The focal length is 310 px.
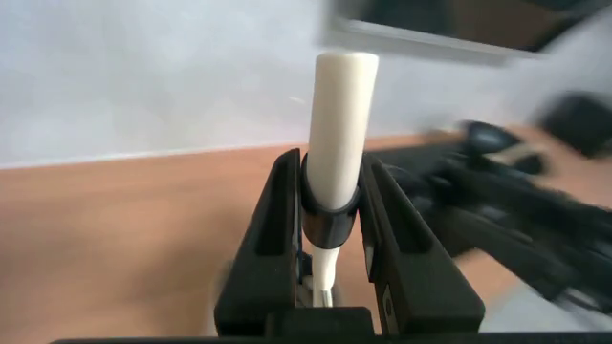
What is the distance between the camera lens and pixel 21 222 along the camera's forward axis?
53.0 centimetres

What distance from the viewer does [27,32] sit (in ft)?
1.67

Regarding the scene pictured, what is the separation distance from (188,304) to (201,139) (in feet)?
1.49

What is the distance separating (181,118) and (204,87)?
0.10 meters

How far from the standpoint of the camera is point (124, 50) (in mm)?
595

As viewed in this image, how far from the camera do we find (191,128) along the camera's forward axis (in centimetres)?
79.5

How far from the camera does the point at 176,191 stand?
68.8 centimetres

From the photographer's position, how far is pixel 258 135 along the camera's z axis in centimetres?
91.9

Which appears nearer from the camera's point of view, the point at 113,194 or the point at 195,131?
the point at 113,194

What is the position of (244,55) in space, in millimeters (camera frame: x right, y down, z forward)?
(-143, -280, 724)

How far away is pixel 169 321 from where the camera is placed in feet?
1.60

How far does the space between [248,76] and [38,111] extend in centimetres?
43.2

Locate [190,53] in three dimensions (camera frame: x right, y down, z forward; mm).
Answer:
(-245, -263, 660)

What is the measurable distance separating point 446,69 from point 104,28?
82.0 centimetres

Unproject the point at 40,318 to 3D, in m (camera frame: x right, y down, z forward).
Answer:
(-0.378, 0.203, 0.436)

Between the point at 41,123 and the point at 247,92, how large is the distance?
1.431ft

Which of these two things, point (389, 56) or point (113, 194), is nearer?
point (113, 194)

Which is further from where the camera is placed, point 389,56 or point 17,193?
point 389,56

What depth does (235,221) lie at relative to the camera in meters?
0.68

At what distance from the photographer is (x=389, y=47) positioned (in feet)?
2.79

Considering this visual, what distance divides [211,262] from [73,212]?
0.27 meters
